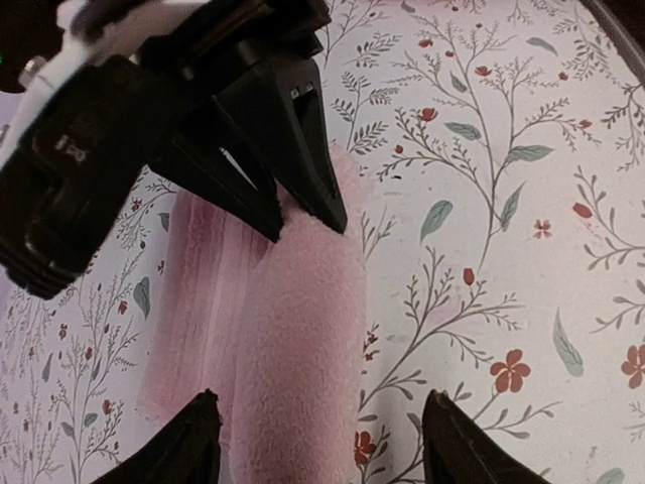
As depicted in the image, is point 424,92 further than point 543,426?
Yes

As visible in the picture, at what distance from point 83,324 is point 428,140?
305 mm

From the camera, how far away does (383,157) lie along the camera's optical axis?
19.6 cm

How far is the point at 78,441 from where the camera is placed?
19.3cm

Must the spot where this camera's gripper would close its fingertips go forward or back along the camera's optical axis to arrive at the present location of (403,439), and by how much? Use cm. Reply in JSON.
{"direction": "forward", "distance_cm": 3.5}

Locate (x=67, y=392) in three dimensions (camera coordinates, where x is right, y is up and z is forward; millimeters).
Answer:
(-217, -134, 220)

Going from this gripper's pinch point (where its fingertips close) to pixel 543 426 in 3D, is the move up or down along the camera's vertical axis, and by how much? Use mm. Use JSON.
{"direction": "down", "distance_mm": 26}

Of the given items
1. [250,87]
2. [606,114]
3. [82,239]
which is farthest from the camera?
[606,114]

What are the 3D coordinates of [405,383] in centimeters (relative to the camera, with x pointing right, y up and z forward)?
(3.8, -6.4, 13.9)

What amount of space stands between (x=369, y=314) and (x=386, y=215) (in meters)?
0.053

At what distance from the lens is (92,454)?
0.602 feet

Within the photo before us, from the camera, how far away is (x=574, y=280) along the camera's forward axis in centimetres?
12.6

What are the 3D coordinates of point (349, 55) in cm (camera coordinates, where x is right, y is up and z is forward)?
(2.4, 14.8, 25.4)

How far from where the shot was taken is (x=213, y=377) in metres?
0.174

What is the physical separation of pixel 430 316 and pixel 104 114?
144 mm

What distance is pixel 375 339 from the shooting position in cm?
15.3

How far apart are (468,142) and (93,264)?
320 mm

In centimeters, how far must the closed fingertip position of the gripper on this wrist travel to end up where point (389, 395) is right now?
5.8

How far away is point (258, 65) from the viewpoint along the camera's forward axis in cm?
9.6

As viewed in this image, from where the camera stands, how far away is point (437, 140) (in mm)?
187

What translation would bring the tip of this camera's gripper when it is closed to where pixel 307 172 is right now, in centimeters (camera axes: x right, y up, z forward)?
(-0.5, 7.6, 3.2)

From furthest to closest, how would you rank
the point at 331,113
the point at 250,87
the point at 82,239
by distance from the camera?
the point at 331,113
the point at 250,87
the point at 82,239

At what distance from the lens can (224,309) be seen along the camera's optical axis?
191mm

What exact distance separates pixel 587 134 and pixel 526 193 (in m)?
0.060

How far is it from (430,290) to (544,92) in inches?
5.84

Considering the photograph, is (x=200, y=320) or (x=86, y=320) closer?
(x=200, y=320)

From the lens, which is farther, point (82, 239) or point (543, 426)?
point (543, 426)
